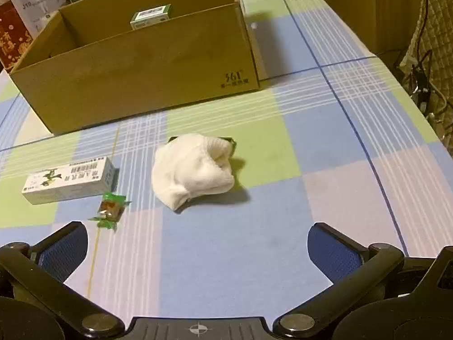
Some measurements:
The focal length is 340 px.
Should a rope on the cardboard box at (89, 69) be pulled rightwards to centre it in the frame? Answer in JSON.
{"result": "yes"}
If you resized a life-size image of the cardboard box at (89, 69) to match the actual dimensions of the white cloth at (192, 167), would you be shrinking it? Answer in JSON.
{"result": "yes"}
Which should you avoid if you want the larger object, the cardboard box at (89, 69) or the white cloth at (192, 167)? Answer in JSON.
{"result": "the white cloth"}
